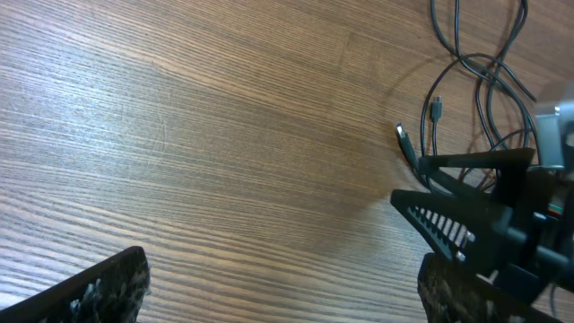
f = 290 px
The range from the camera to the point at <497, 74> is 34 centimeters.
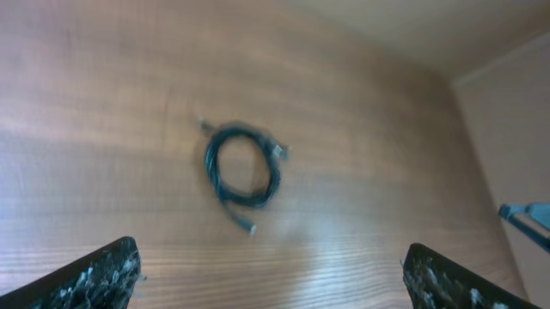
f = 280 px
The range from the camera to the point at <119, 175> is 33 centimeters.
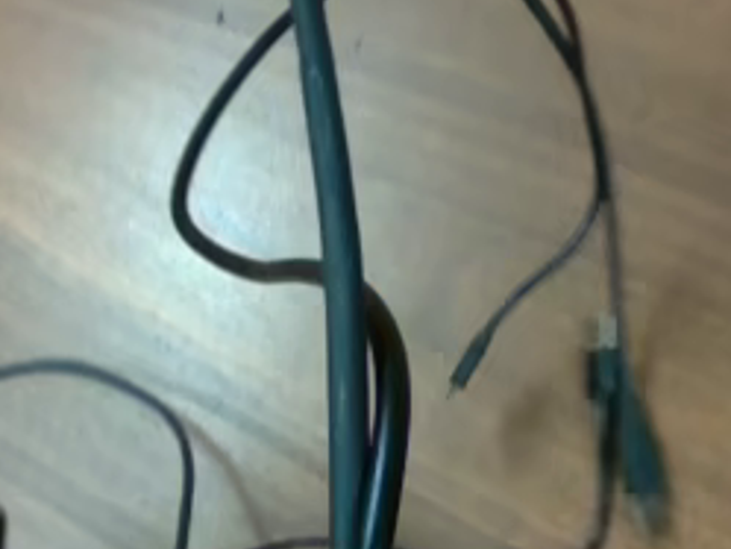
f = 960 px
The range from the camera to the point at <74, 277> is 42 centimeters.
